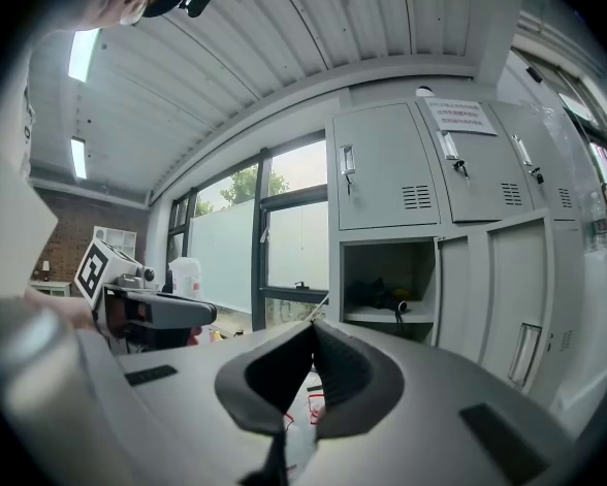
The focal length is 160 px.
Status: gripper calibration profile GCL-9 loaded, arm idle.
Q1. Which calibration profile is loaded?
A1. The loaded calibration profile is GCL-9.

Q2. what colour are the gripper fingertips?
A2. Black

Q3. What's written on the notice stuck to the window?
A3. The notice is on a locker, not the window.

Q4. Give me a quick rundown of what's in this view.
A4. A fisheye wrist view of a room with a gripper in front, metal lockers on the right, large windows in the middle and another device with a square black-and-white marker on the left.

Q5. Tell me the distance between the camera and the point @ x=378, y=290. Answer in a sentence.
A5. Relative to the camera, the point @ x=378, y=290 sits at a depth of 0.467 m.

